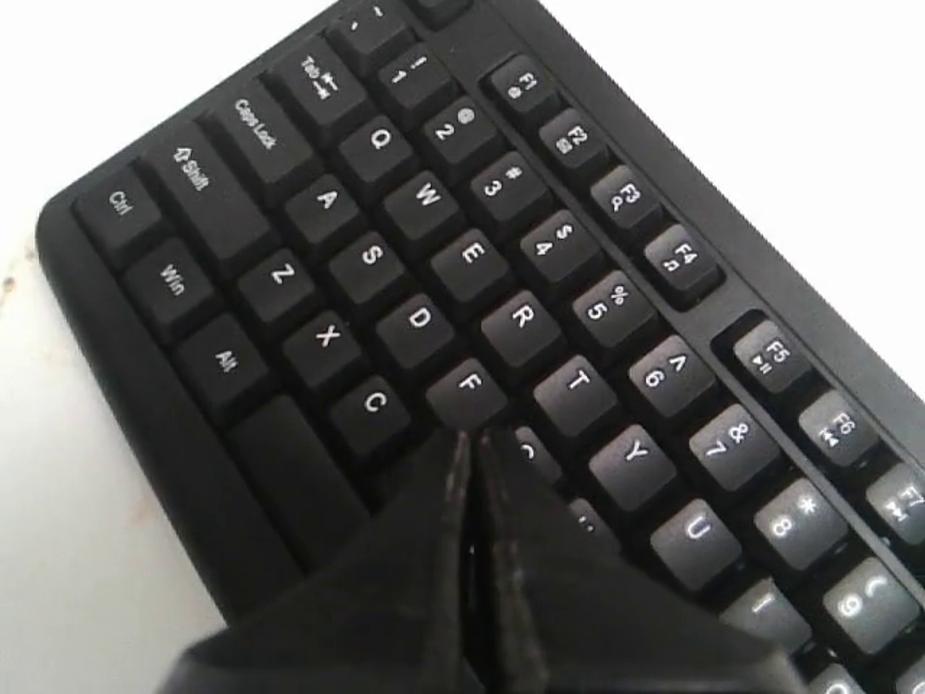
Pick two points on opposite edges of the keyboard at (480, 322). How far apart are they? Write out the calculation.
Physical size ≈ 19.9 cm
Edges: (46, 271), (891, 372)
Apparent size = √((891 − 46)² + (372 − 271)²) = 851 px
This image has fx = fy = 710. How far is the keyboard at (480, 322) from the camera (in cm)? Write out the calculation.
Distance from the camera = focal length × physical size ÷ apparent size = 710 × 19.9 ÷ 851 = 16.6 cm
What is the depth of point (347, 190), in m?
0.175
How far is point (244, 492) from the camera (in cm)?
15.8
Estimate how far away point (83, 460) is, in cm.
17.8
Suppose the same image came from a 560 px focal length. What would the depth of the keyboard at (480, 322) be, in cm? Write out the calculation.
Distance from the camera = focal length × physical size ÷ apparent size = 560 × 19.9 ÷ 851 = 13.1 cm
